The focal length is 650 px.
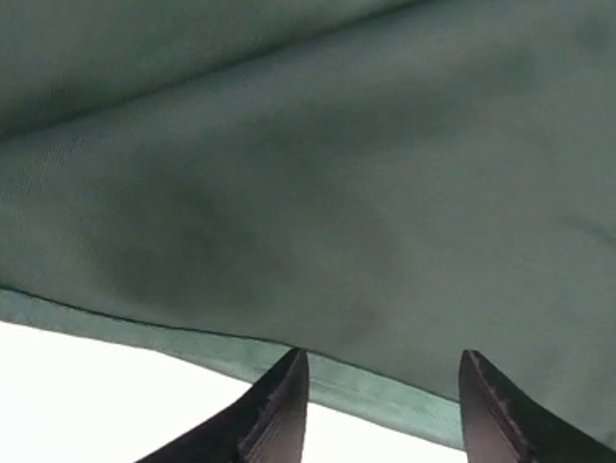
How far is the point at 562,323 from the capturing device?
19.2cm

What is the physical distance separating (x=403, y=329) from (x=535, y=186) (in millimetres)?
57

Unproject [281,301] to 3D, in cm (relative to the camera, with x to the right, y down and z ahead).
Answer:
(-0.7, 2.0, 18.6)

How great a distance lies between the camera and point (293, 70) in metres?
0.158

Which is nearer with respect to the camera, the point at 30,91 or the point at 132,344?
the point at 30,91

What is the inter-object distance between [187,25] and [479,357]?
9.9 centimetres

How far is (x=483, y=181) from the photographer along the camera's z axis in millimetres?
172

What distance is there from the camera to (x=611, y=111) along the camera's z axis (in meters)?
0.165

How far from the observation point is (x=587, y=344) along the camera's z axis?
19.7 centimetres

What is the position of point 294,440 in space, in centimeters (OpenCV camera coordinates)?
(-0.3, 4.1, 12.4)

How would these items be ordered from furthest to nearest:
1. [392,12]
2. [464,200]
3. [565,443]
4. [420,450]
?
1. [420,450]
2. [464,200]
3. [392,12]
4. [565,443]

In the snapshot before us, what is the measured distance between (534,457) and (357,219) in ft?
0.332

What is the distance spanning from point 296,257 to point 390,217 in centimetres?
2.8

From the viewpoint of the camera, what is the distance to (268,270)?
18.0 cm

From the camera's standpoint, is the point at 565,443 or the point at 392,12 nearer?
the point at 565,443

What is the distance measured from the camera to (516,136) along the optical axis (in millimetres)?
167

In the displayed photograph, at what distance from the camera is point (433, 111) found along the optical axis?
0.537 ft

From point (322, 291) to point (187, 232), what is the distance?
4.1 centimetres

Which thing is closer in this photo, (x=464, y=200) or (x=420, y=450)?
(x=464, y=200)

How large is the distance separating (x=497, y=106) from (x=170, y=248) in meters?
0.092

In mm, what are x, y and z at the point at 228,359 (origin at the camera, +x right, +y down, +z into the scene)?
(-23, 38, 194)

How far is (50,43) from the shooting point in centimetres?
15.5

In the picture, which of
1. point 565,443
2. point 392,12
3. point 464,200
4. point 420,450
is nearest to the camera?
point 565,443
